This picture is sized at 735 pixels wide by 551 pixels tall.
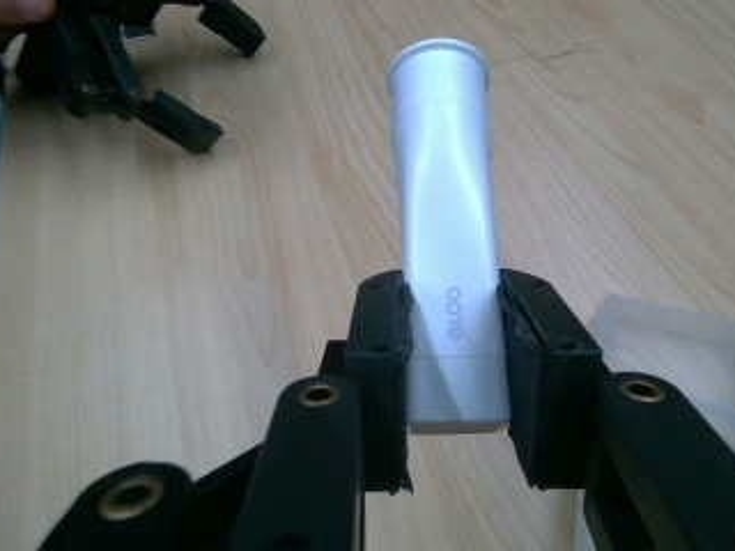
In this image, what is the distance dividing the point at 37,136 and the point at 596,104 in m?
0.352

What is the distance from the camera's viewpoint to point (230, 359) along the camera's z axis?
0.234 meters

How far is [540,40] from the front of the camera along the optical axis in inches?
13.91

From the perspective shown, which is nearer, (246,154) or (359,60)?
(246,154)

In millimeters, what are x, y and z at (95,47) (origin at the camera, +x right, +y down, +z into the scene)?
(-138, -117, 265)

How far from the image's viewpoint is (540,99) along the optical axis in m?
0.318

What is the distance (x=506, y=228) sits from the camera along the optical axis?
0.867ft

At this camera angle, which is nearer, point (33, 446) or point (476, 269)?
point (476, 269)

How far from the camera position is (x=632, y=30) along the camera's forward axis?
354 mm

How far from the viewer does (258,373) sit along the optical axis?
229 millimetres

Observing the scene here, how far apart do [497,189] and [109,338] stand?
0.698ft

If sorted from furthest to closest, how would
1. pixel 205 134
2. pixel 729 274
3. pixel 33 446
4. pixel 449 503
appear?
pixel 205 134
pixel 729 274
pixel 33 446
pixel 449 503

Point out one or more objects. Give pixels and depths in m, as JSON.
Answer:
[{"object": "white glue stick", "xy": [446, 216], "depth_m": 0.091}]

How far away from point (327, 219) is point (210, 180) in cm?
7.5

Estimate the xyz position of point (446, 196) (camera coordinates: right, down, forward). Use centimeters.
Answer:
(1.5, -1.5, 9.2)

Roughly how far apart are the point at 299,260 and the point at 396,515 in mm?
130

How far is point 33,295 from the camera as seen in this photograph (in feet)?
0.854

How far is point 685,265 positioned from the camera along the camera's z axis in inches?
9.64
